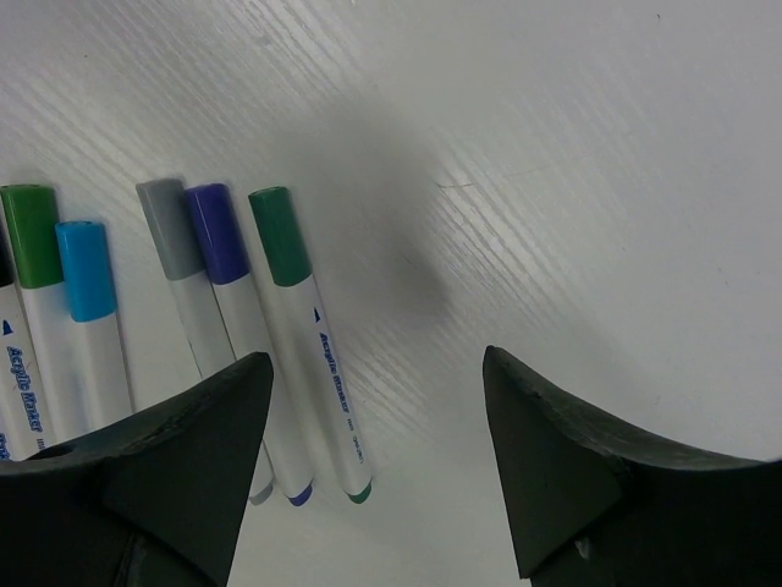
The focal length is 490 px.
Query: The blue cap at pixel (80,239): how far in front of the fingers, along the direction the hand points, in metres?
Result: ~0.027 metres.
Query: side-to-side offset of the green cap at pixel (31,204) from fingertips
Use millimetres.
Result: Left 102 millimetres.
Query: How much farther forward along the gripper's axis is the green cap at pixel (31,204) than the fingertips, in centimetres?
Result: ~3.2 centimetres.
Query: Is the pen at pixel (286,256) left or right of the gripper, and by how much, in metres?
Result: Left 0.029 metres.
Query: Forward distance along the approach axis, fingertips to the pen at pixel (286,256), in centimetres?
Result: ~2.9 centimetres.
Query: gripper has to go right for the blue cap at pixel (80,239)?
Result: No.
